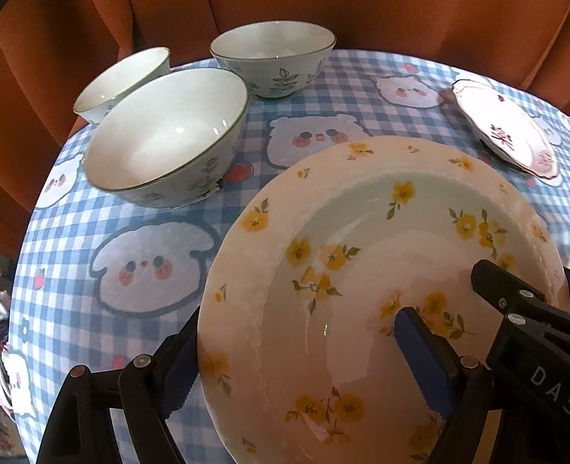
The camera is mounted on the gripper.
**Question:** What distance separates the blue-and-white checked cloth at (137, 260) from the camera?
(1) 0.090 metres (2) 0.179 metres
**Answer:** 2

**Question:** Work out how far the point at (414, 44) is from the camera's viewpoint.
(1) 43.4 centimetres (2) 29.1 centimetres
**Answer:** 2

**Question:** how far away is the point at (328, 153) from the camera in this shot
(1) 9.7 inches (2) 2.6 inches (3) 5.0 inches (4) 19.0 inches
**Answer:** 3

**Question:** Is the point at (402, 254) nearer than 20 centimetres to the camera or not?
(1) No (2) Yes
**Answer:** 2

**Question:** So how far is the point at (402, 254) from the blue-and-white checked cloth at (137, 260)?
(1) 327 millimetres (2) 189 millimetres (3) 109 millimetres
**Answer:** 2

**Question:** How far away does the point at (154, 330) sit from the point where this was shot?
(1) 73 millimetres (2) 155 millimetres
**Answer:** 2

